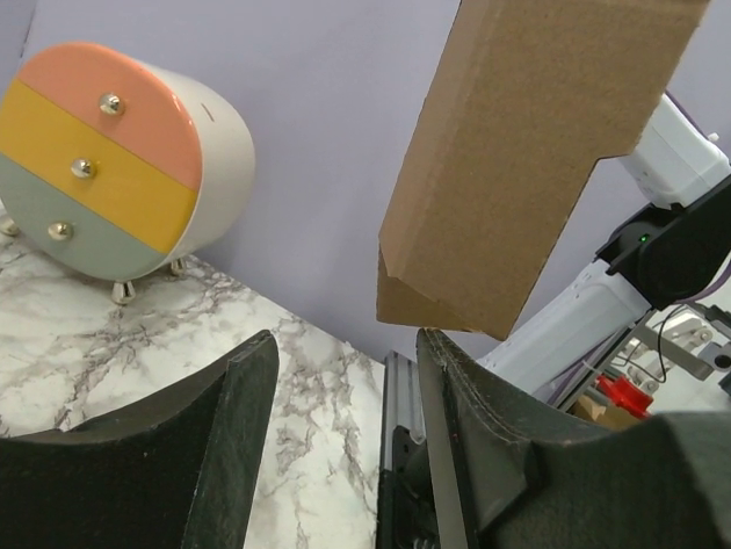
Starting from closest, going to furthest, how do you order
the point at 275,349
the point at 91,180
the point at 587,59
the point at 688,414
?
the point at 688,414 → the point at 587,59 → the point at 275,349 → the point at 91,180

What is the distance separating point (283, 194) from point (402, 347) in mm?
336

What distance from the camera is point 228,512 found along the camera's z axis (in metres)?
0.10

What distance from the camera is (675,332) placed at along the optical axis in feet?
2.61

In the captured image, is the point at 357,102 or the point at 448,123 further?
the point at 357,102

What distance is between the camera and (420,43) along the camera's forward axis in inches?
25.80

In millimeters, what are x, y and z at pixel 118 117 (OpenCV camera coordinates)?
(-250, -158, 461)

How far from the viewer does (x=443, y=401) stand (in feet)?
0.34

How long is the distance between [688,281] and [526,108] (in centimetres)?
40.7

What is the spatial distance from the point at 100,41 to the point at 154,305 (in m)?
0.43

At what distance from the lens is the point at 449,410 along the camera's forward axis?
0.318ft

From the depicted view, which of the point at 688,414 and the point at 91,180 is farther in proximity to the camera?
the point at 91,180

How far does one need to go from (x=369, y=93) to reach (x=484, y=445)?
2.234ft

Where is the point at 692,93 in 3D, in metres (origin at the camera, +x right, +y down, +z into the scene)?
(0.473, -0.262, 0.653)

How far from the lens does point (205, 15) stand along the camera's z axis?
2.197ft

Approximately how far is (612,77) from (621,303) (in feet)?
1.33

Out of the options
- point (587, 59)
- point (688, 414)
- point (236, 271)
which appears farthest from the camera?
point (236, 271)

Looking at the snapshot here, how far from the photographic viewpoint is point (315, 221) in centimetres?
75.0

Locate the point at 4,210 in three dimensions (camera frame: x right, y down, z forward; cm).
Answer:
(-44.7, -7.9, 56.1)

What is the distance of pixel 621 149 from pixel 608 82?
0.45 inches

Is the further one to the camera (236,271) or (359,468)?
(236,271)

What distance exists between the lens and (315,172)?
0.72 m

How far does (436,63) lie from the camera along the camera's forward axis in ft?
2.17
